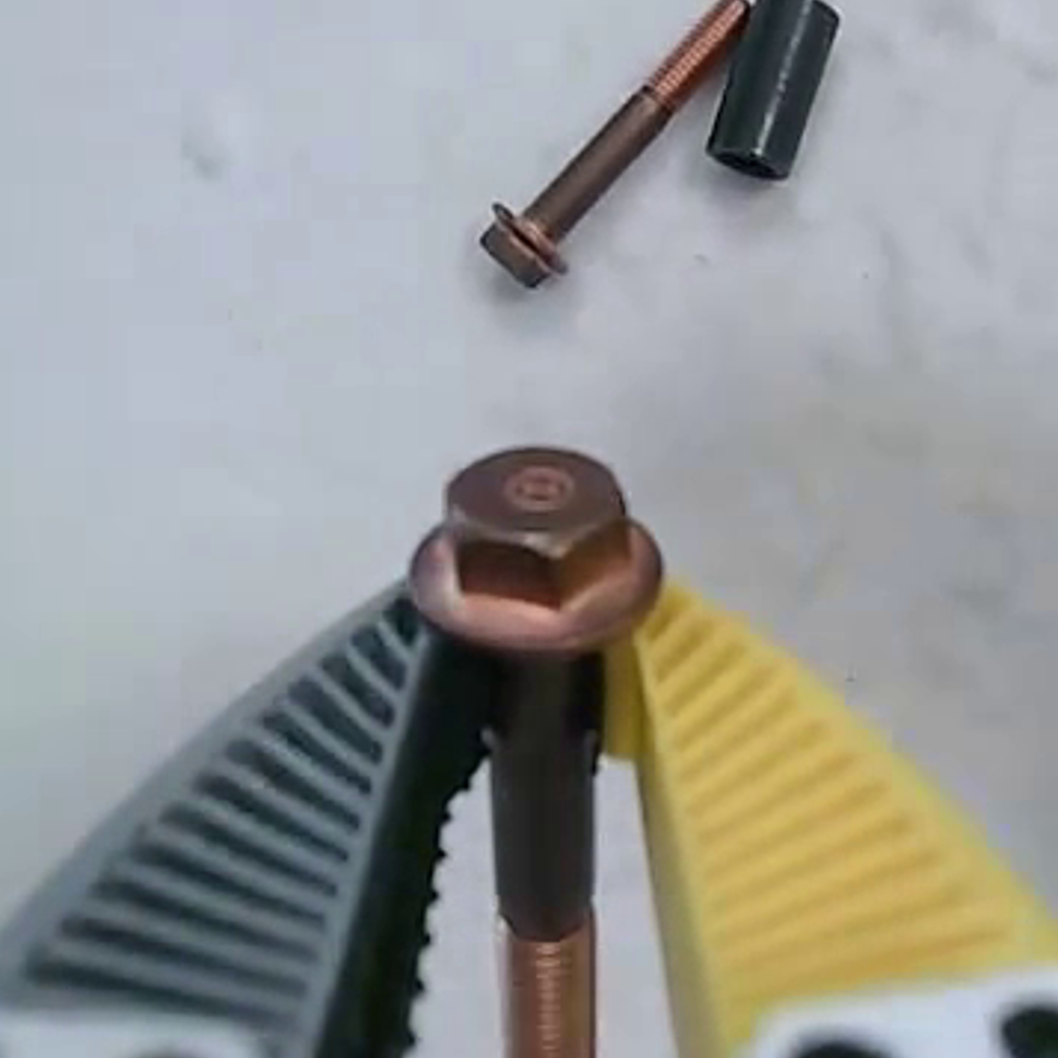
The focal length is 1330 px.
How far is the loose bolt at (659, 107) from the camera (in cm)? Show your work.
True size ≈ 7.1 cm
Edges: (502, 264), (748, 19)
Size in pixels = √((748 − 502)² + (264 − 19)²) = 347 px
Distance from the camera = focal length × true size / size in pixels = 1330 × 7.1 / 347 = 27.2 cm
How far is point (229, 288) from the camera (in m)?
0.31
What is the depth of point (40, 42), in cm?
33.4
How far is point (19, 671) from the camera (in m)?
0.32
